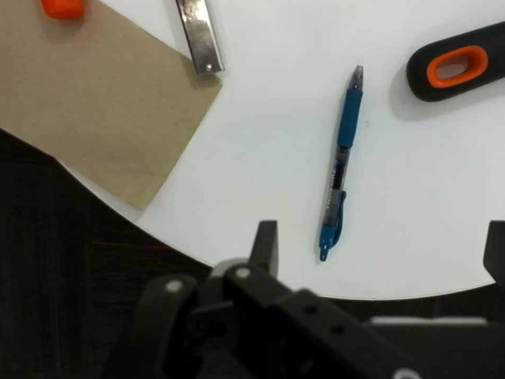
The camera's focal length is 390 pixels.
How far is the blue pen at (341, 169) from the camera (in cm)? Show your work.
Actual size ~ 14.2 cm
Opposite edges: (326, 260), (360, 66)
Size in pixels = sqrt((360 - 326)**2 + (260 - 66)**2) = 197 px
Depth = focal length * actual size / size in pixels = 390 * 14.2 / 197 = 28.1 cm
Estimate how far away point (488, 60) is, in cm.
24.4
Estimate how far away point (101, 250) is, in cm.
103.9
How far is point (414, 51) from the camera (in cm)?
26.2
